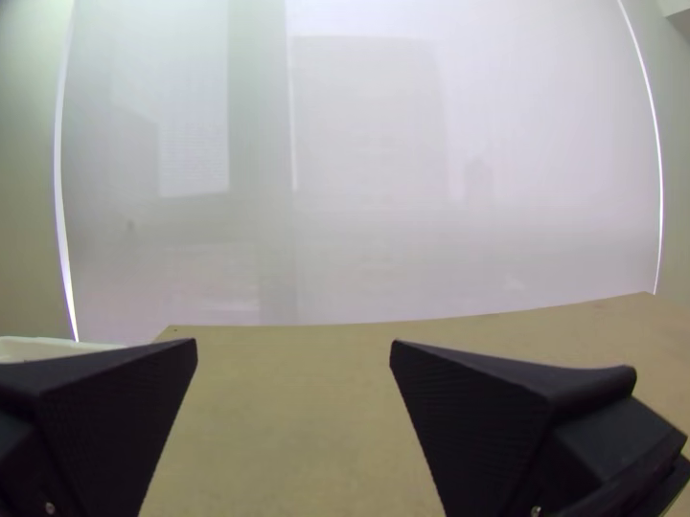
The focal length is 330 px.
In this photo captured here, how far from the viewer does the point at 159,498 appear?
0.155 m

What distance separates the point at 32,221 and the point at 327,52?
85.1cm

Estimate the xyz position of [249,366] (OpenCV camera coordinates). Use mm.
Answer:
(-107, 124, 354)

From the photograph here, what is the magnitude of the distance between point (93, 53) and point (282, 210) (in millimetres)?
642

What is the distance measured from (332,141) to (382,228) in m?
0.201

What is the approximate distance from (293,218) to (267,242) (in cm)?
7.1

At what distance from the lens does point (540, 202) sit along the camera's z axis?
0.694 metres

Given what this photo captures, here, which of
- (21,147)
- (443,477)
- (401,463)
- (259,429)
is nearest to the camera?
(443,477)

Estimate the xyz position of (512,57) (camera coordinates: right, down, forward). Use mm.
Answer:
(430, -481, 625)

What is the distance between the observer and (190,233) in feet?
2.057

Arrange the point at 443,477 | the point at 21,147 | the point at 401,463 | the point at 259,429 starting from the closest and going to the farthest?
1. the point at 443,477
2. the point at 401,463
3. the point at 259,429
4. the point at 21,147

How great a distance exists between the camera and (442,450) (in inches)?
3.03

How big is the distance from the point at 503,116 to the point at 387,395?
659mm

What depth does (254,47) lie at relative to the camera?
0.571 meters

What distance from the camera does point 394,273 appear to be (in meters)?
0.685

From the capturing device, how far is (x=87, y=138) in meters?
0.558

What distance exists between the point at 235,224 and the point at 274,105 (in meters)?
0.255

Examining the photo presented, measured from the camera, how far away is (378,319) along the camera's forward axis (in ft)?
2.292

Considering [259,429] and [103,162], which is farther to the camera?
[103,162]

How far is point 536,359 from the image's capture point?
36.2 cm

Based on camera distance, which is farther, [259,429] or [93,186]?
[93,186]

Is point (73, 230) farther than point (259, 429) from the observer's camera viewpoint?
Yes

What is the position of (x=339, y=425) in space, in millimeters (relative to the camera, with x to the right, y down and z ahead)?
(0, 143, 259)
